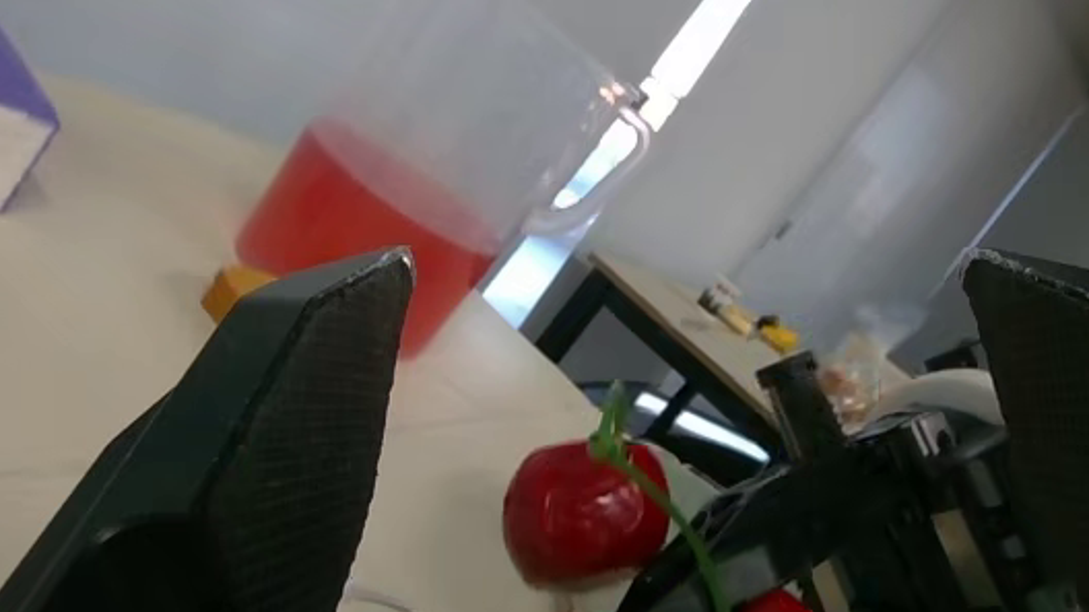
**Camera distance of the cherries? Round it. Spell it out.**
thirteen centimetres

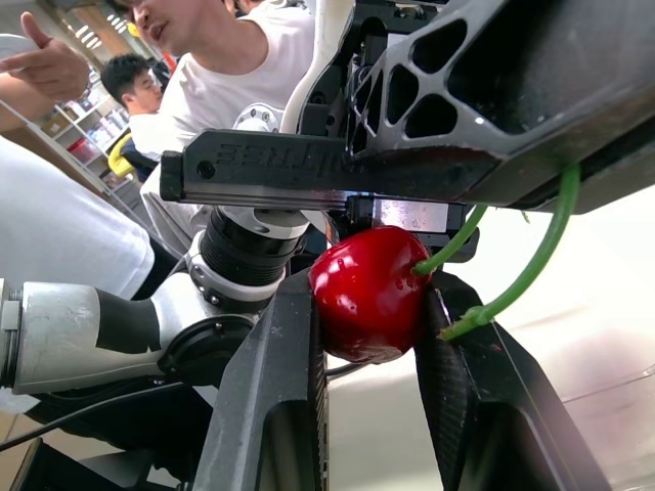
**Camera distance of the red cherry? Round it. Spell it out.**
seven centimetres

